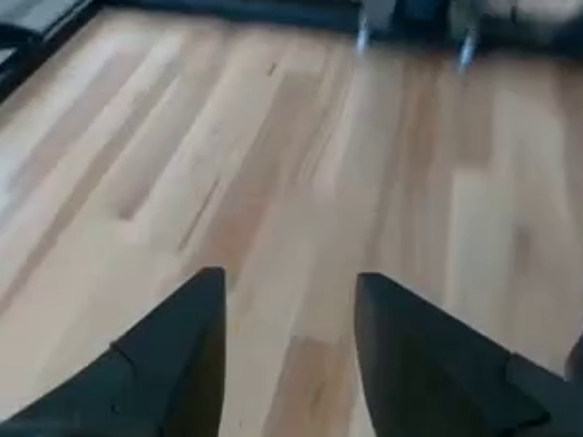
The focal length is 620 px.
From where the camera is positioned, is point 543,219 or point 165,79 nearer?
point 543,219

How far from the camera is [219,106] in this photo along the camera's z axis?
57.1 cm

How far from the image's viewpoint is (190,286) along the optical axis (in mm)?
96

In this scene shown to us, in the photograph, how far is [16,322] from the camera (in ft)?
1.25

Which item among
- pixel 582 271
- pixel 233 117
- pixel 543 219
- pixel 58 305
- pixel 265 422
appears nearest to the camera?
pixel 265 422

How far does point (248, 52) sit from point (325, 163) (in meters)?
0.20

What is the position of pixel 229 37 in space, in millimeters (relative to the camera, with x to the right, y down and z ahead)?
(-69, -199, 674)

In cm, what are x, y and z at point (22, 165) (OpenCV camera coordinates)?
(-22.2, -4.4, 49.6)

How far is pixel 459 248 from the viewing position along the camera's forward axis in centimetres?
44.4

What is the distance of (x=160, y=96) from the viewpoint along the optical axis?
22.81 inches

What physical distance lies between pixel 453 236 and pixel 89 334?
10.17 inches

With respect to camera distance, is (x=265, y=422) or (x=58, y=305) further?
(x=58, y=305)

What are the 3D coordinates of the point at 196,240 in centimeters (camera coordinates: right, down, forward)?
(-6.8, 1.5, 44.1)

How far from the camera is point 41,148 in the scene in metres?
0.52

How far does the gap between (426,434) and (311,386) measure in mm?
288

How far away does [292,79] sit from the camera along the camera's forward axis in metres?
0.61

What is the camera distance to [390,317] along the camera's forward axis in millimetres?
90

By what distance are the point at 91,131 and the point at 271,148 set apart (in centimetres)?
16.1

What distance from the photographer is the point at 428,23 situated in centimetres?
65.0

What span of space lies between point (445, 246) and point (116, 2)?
1.641ft

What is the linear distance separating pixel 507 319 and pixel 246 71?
35.1cm

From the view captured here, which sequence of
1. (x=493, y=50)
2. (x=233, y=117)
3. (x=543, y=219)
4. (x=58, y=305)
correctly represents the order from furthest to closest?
(x=493, y=50)
(x=233, y=117)
(x=543, y=219)
(x=58, y=305)
